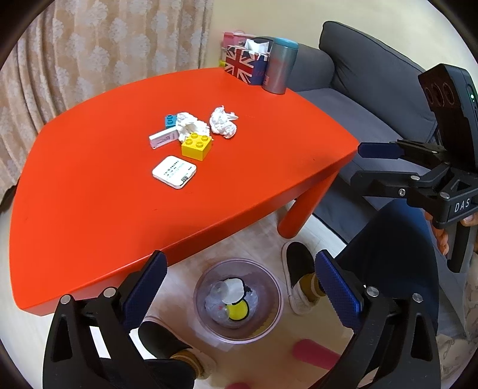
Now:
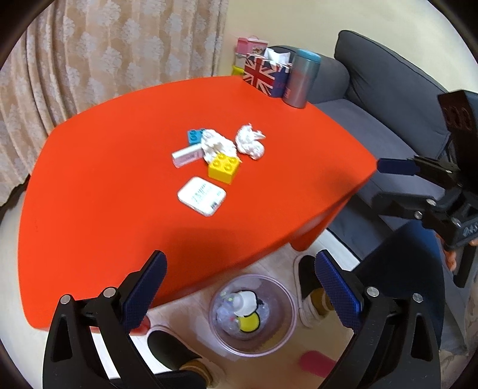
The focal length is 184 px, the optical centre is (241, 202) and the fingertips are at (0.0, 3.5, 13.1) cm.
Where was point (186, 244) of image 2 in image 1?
[160, 220]
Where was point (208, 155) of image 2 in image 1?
[182, 135]
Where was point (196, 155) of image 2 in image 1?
[172, 137]
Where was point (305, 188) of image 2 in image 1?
[278, 163]
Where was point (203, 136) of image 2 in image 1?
[177, 119]
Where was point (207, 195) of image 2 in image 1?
[178, 170]
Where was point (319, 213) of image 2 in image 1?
[293, 187]
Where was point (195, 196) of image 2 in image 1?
[167, 171]
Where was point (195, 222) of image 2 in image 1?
[168, 196]
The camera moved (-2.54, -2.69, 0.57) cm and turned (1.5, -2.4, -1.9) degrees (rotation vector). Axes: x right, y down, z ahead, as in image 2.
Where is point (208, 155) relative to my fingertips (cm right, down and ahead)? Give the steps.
Match in image 1: (182, 135)
Lens distortion: too large to triangulate
Estimated depth ≈ 23.4 cm
Right of the camera ≈ -4.3 cm
Down from the camera ≈ -6.3 cm
Offset = (right, down, depth) - fingertips = (-4.3, -6.3, 23.4) - (0.0, 3.5, 13.1) = (-4.3, -9.8, 10.3) cm
Would the fingertips close on that exact spot? no
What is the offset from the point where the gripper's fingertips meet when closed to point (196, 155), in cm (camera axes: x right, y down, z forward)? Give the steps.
Match in image 1: (172, 137)
Lens distortion: too large to triangulate
Estimated depth ≈ 24.7 cm
Right of the camera ≈ -6.2 cm
Down from the camera ≈ -6.6 cm
Offset = (right, down, depth) - fingertips = (-6.2, -6.6, 24.7) - (0.0, 3.5, 13.1) = (-6.2, -10.1, 11.6) cm
Would the fingertips close on that exact spot? no
